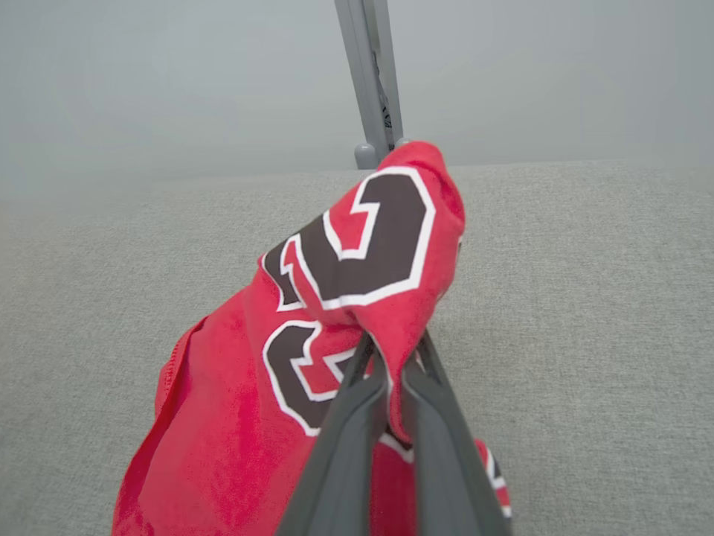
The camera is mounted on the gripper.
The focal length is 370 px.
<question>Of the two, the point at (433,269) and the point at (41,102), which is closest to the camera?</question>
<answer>the point at (433,269)</answer>
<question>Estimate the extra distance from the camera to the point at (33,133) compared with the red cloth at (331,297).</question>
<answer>67.7 centimeters</answer>
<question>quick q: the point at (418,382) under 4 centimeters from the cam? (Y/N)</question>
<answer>N</answer>
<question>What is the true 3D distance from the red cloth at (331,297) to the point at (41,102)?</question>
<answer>89.2 centimeters</answer>
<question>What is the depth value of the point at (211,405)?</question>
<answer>15.4 centimeters</answer>
